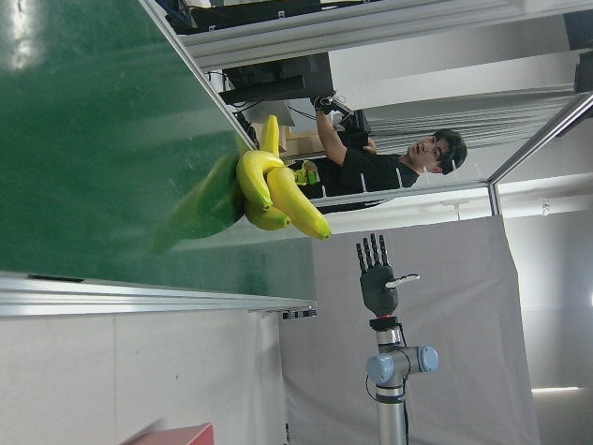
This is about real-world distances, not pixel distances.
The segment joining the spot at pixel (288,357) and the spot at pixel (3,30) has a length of 1.7m.
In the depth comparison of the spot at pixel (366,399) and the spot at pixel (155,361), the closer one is the spot at pixel (155,361).
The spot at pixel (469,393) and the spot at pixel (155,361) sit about 1.3m from each other.
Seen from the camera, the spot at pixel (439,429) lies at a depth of 1.6m.
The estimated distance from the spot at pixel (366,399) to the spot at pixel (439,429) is 0.3m.
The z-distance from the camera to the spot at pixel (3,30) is 0.2m.
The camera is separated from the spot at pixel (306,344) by 1.8m.
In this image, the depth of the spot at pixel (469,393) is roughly 1.6m.
